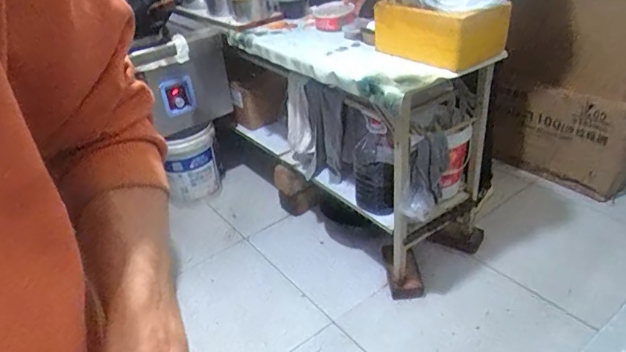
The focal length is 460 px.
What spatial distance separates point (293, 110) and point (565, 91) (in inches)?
47.96

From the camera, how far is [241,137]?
7.497 feet

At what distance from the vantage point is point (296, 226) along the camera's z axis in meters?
2.06

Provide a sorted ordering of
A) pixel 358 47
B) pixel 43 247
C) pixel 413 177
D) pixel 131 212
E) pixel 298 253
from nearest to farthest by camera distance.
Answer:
pixel 43 247 < pixel 131 212 < pixel 413 177 < pixel 358 47 < pixel 298 253

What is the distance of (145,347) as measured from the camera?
279 millimetres

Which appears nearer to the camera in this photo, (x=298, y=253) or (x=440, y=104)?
(x=440, y=104)

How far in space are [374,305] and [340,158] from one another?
56.4 cm

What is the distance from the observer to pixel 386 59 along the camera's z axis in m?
1.54

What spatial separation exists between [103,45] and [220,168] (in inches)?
81.69

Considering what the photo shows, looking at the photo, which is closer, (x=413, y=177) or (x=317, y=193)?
(x=413, y=177)

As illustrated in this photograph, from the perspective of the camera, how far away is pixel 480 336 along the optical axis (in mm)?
1516

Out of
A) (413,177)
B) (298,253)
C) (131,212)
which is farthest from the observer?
(298,253)

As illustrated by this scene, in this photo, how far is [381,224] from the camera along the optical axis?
1.58m

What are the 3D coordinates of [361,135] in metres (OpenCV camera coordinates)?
(0.167, -0.139, 1.594)

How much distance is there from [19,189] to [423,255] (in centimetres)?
169.8

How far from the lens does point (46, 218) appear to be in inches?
9.92

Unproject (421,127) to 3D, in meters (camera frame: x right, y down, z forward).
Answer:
(0.401, -0.178, 1.720)

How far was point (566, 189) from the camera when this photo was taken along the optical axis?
2.31 m

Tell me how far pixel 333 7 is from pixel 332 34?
0.741 ft

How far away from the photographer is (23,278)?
0.24 meters

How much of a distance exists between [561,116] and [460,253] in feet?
2.75

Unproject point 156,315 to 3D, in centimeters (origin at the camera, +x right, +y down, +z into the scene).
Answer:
(-10.2, 9.0, 30.1)
